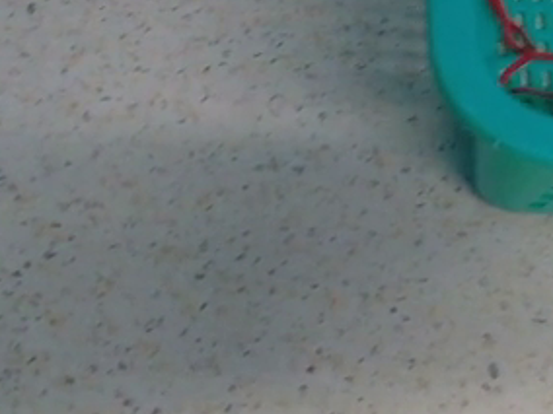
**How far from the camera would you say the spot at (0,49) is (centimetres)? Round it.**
32 cm

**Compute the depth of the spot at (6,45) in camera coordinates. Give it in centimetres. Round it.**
32 cm

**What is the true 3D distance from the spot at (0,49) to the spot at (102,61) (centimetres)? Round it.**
4 cm

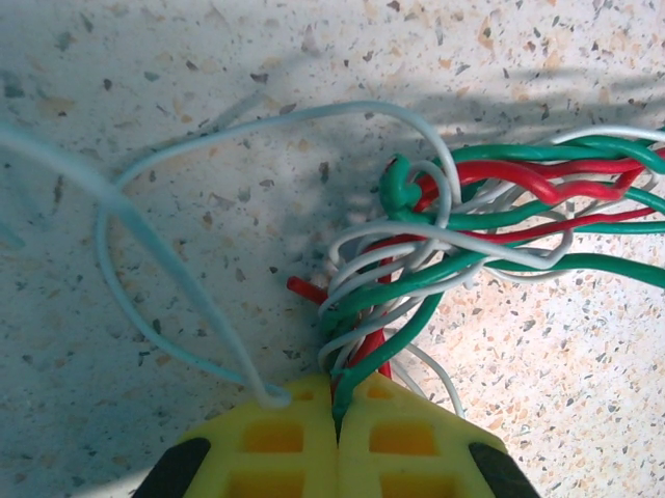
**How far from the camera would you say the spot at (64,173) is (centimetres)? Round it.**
7 cm

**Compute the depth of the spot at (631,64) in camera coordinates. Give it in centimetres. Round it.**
10 cm

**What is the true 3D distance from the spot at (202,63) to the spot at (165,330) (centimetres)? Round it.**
5 cm

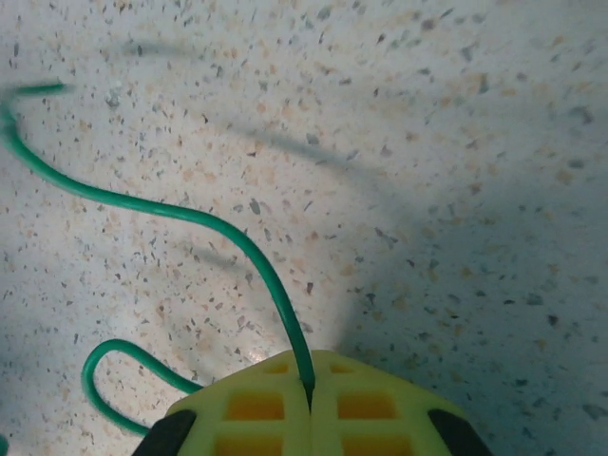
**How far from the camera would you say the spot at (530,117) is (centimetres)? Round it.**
8 cm

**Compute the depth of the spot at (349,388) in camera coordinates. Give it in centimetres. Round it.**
7 cm

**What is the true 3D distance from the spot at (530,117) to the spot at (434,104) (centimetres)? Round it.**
2 cm

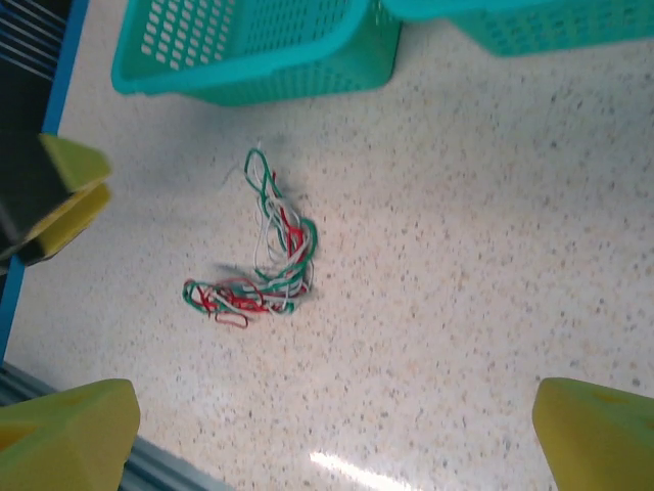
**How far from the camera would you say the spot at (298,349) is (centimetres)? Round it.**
32 cm

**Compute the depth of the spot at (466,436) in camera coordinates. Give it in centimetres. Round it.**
25 cm

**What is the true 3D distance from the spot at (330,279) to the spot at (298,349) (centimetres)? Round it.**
6 cm

